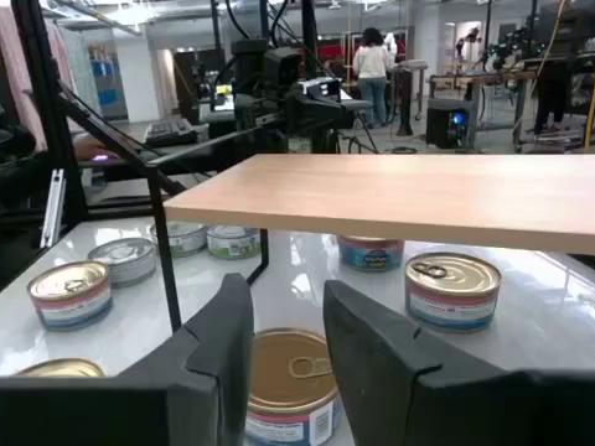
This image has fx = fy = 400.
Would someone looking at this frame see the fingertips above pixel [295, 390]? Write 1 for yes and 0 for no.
1
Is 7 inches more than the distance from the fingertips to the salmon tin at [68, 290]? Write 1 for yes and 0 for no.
0
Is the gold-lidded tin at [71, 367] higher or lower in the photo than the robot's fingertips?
lower
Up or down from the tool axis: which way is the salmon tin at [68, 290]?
down
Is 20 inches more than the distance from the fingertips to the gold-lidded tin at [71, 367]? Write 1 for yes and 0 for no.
1
